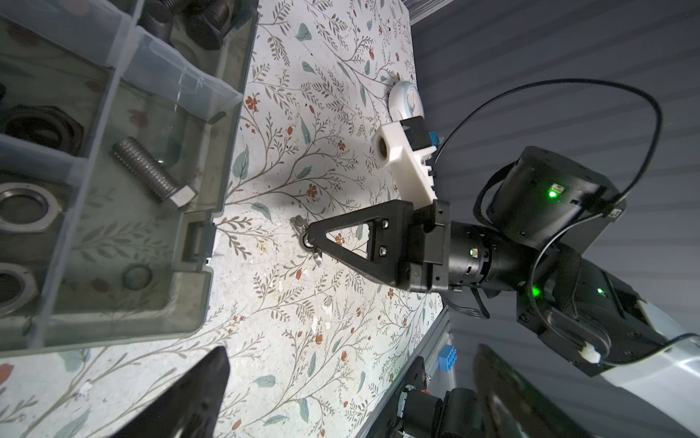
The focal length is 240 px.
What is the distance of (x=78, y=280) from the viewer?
5.65 inches

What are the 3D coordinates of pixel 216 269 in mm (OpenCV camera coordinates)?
(-112, 40, 206)

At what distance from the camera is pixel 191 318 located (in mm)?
156

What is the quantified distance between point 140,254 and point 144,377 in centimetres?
7.7

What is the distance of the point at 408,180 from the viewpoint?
0.742ft

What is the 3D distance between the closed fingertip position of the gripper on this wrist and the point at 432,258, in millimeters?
105

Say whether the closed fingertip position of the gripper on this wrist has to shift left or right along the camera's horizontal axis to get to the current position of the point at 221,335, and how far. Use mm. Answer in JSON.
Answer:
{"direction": "left", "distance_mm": 107}

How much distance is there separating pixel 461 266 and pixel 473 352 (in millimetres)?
583

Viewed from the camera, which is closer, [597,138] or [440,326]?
[597,138]

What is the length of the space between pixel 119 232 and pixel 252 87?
16.4 centimetres

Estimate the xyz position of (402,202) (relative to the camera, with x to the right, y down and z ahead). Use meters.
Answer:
(0.044, -0.013, 0.204)

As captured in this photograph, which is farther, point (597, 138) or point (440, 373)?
point (440, 373)

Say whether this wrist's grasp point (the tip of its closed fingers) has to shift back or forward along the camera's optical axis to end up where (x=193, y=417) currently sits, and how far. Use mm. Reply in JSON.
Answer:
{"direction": "back", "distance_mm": 18}

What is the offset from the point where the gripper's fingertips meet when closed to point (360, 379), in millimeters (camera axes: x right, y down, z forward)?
(16, 163, 258)

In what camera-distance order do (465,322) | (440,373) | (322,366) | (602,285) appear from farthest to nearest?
(465,322), (440,373), (322,366), (602,285)

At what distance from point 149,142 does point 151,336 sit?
0.405 feet

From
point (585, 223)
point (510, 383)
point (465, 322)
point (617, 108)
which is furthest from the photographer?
point (465, 322)

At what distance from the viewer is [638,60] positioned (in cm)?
42.1

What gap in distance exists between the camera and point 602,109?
17.88 inches

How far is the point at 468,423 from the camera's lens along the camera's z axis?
1.125 feet

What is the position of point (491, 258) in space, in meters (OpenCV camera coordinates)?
(0.124, 0.032, 0.217)

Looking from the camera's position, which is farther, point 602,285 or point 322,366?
point 322,366

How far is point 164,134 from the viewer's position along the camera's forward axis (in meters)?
0.182

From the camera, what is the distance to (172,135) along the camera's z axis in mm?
186

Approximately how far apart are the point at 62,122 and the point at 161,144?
56mm

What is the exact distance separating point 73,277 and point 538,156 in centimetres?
32.1

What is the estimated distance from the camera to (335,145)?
0.342 m
